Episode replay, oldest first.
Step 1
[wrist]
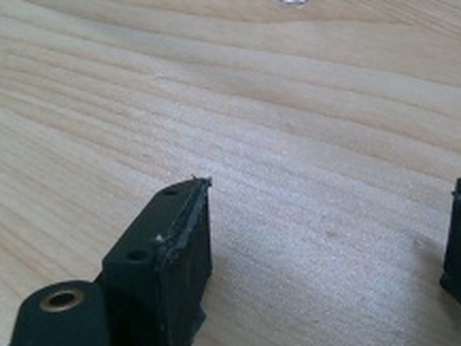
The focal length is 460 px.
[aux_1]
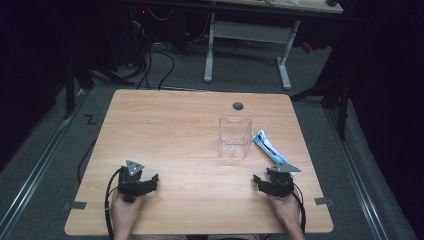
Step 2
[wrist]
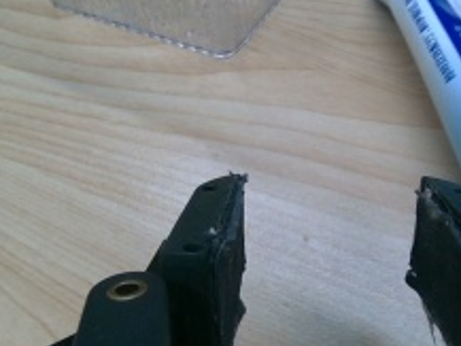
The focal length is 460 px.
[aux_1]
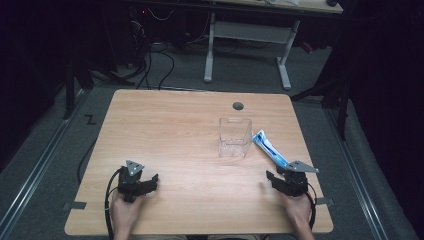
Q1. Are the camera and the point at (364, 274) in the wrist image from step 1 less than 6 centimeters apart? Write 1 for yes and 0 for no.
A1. 0

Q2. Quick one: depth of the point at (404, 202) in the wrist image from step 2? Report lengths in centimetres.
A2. 14.6 centimeters, roughly.

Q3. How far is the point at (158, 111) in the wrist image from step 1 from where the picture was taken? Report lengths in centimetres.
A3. I'd say 13.6 centimeters.

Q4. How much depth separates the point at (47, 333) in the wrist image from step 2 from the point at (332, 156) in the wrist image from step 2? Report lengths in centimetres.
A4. Something like 2.2 centimeters.

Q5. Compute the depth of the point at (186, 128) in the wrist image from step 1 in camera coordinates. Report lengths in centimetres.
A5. 13.2 centimeters.

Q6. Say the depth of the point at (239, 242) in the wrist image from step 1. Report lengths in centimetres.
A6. Looks like 11.1 centimeters.

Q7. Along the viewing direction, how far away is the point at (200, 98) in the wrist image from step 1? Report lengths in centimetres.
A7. It's about 13.7 centimeters away.

